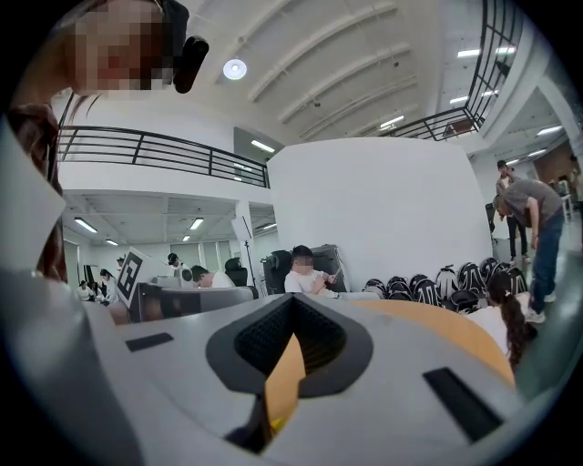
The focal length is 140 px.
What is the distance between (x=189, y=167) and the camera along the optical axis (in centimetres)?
230.7

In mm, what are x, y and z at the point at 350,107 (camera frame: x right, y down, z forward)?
(2010, -4286, 3651)

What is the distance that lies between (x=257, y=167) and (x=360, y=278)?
12.198 feet

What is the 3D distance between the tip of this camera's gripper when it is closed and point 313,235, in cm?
258.1

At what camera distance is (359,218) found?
2.076 m

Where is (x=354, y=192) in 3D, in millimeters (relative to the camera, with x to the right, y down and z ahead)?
(1014, -619, 2095)

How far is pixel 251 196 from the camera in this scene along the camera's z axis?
10.311 ft

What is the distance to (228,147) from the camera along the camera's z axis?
313.8 centimetres

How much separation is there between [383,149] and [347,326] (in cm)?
256.0

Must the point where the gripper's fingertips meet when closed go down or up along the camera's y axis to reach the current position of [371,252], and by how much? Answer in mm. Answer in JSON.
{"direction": "down", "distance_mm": 295}

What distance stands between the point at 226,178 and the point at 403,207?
327.5 cm

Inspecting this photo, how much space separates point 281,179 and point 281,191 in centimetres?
28.9

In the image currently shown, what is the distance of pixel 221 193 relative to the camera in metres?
2.606

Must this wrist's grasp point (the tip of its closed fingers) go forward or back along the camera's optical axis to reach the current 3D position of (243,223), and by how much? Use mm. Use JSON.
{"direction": "forward", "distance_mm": 2091}

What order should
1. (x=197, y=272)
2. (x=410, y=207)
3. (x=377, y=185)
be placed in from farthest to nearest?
(x=377, y=185)
(x=410, y=207)
(x=197, y=272)

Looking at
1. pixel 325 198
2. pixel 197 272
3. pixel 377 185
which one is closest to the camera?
pixel 197 272

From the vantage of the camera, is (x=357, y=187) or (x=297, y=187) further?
(x=297, y=187)

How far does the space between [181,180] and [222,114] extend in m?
2.673

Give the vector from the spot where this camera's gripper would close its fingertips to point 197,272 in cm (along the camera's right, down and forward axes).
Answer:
(-106.9, 42.5, 123.1)

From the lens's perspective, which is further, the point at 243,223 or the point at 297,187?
the point at 297,187

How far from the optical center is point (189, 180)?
2.130 m

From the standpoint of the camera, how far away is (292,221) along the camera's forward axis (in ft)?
9.861

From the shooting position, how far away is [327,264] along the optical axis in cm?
203.1

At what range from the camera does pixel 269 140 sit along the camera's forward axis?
411.5cm

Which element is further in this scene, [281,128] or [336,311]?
[281,128]

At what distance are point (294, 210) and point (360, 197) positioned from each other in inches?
54.63

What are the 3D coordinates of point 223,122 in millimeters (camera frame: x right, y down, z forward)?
(-1955, -3066, 3069)
